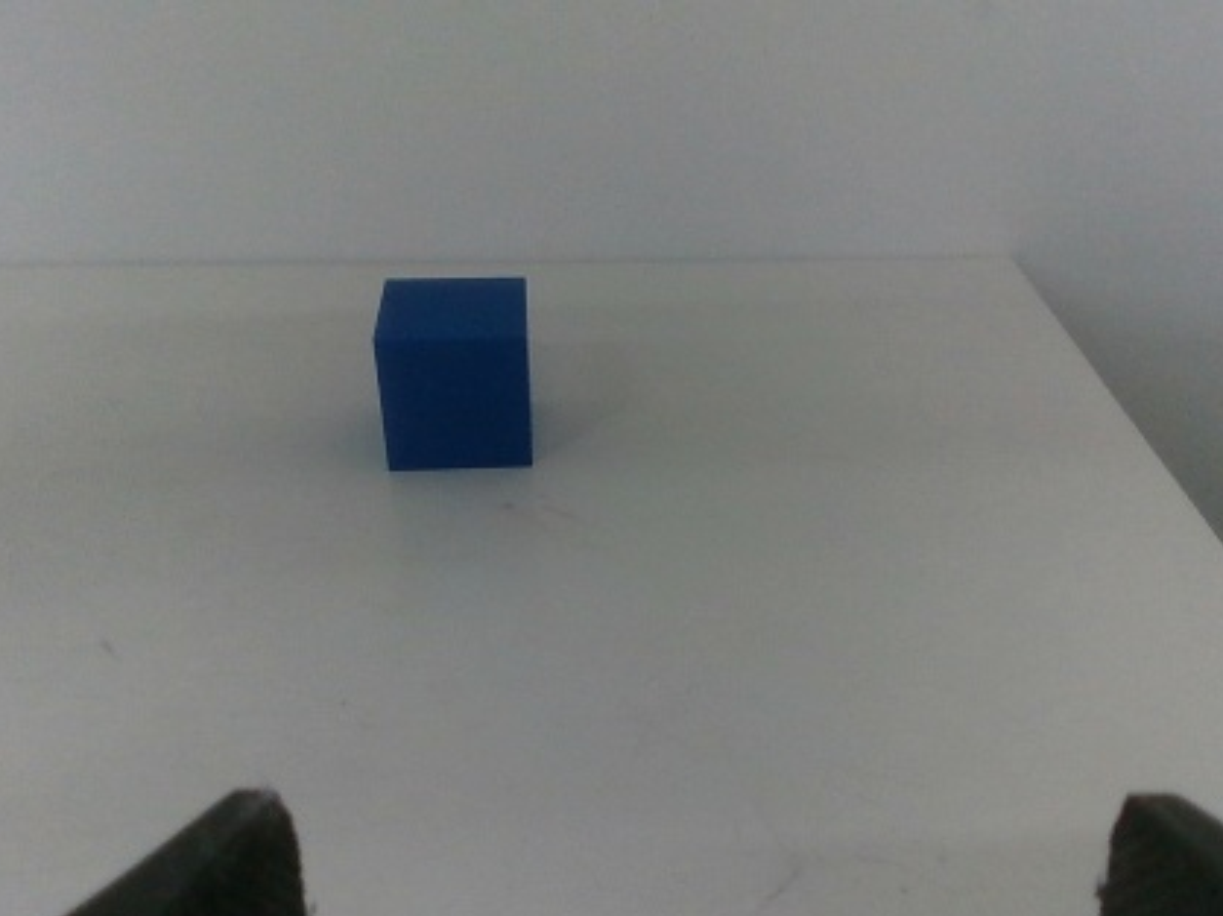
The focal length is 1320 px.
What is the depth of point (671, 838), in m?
0.322
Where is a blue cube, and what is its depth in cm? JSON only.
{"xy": [452, 320], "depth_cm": 45.3}
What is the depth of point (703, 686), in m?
0.372
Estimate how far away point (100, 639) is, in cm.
38.7
